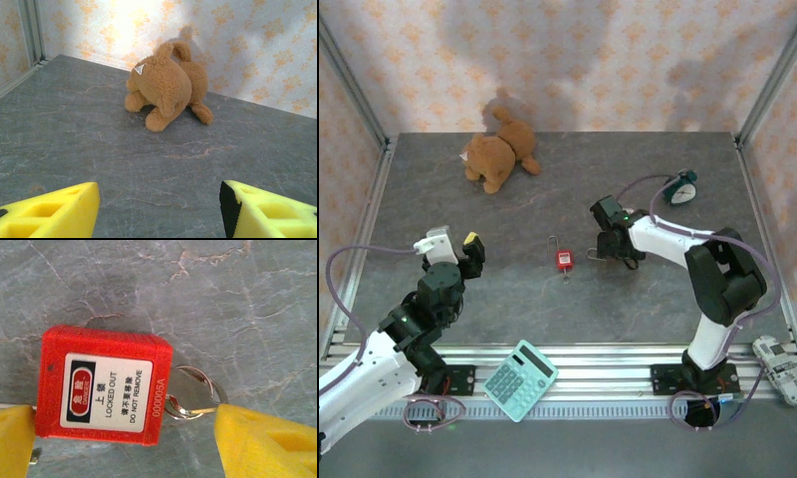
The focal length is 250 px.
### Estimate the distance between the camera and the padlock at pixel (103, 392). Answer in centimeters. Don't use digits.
eight centimetres

